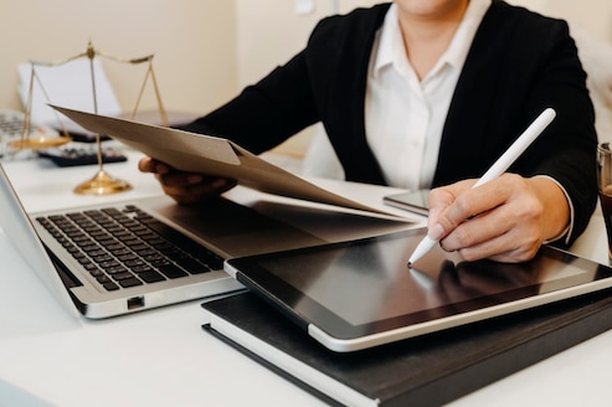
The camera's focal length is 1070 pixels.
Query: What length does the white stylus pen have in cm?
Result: 15 cm
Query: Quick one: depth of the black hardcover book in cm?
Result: 63 cm
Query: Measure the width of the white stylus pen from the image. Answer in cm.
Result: 1 cm
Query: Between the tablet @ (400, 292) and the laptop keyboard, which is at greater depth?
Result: the laptop keyboard
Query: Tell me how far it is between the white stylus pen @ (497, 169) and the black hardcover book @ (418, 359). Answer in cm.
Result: 21 cm
